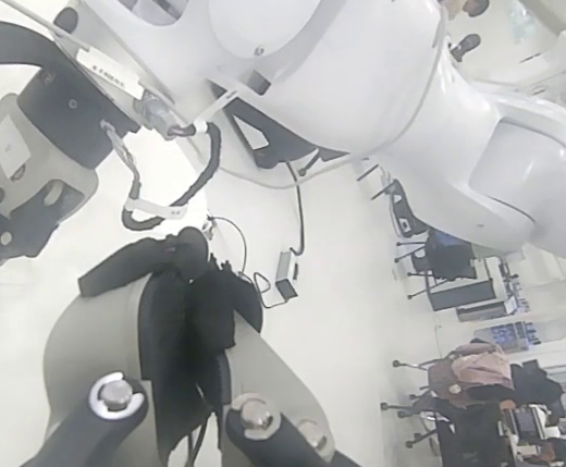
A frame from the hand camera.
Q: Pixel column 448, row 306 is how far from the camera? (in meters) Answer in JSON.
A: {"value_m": 4.743}
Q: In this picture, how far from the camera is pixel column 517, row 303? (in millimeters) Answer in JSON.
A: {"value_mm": 4720}
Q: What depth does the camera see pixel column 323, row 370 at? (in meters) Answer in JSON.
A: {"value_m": 2.634}
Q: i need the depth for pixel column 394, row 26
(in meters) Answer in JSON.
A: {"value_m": 0.289}
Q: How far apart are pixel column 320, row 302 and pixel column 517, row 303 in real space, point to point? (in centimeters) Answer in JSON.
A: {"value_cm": 256.7}
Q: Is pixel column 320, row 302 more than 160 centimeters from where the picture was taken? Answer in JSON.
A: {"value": true}
